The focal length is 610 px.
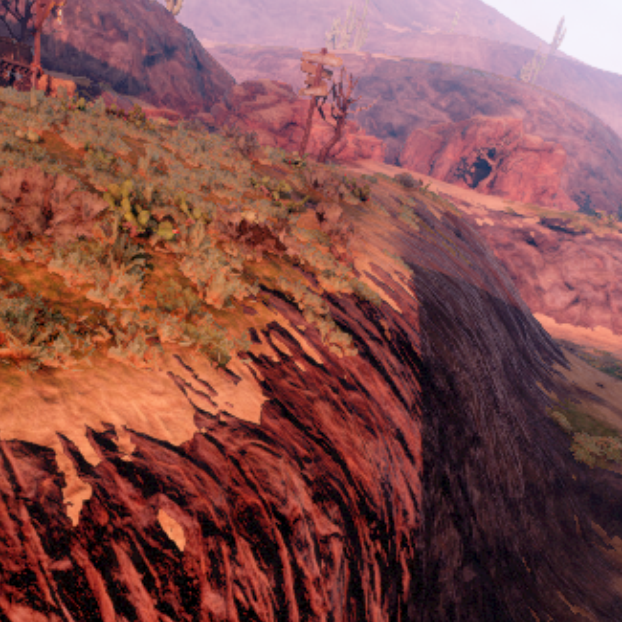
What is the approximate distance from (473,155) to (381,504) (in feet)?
145

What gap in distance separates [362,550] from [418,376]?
3.92 m

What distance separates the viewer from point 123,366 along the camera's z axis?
18.1ft

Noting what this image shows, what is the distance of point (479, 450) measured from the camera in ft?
36.5

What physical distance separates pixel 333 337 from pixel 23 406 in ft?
14.9

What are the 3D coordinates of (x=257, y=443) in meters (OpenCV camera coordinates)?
(-0.51, 1.23, 5.54)

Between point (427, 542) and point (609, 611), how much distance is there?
621 cm

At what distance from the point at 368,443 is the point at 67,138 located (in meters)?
7.67

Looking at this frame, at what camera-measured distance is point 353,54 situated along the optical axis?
2888 inches

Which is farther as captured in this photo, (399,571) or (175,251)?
(175,251)

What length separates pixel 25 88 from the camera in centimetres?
2236

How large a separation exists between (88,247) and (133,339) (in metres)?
1.53

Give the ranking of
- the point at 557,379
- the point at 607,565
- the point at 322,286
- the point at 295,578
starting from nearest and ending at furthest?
the point at 295,578 → the point at 322,286 → the point at 607,565 → the point at 557,379

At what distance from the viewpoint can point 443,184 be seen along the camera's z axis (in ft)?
130

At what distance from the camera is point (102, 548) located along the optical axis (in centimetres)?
385

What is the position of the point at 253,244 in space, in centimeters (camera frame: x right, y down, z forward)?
(-86, -90, 894)

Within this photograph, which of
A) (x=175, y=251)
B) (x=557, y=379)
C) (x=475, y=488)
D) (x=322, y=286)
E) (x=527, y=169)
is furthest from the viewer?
(x=527, y=169)

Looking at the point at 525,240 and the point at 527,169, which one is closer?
the point at 525,240

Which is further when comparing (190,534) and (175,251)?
(175,251)

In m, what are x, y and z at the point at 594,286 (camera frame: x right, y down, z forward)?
(14.46, -0.94, 35.09)

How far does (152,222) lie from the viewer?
8.46 m

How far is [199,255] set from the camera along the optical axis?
811cm

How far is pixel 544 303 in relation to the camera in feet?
111
